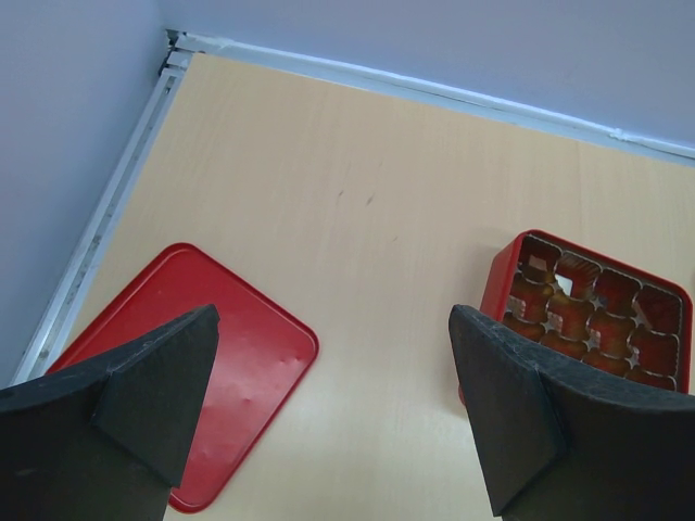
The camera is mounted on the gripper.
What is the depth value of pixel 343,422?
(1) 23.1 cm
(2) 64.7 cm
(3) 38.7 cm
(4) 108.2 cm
3

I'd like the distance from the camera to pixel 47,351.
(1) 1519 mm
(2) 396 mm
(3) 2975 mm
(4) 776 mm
2

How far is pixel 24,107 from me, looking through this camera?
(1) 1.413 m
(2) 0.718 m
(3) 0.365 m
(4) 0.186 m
3

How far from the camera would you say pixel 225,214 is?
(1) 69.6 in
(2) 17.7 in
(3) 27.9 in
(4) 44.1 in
2

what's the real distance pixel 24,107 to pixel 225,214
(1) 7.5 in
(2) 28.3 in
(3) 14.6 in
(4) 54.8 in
1

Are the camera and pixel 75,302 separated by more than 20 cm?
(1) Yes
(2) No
1

